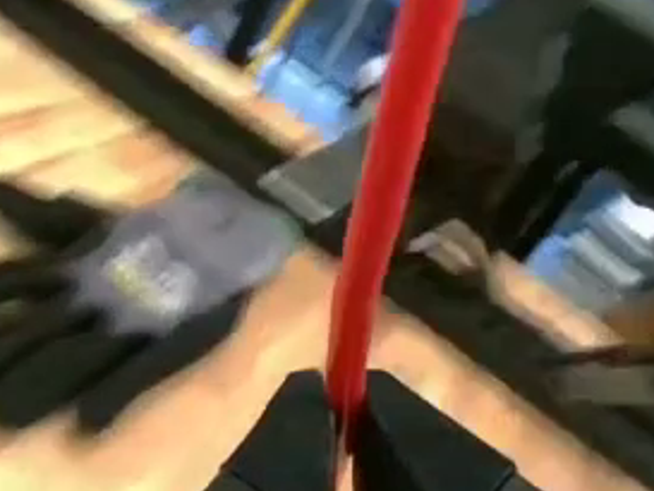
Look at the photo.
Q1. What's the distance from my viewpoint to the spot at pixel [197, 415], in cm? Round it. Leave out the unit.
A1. 34

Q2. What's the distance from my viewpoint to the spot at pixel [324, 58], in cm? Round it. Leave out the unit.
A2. 300

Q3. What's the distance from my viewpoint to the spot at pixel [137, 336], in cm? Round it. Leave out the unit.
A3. 33

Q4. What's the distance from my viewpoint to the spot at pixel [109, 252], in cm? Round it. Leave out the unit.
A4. 37

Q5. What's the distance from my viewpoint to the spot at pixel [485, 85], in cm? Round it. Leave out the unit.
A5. 44

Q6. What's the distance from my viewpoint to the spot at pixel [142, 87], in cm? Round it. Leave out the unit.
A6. 55

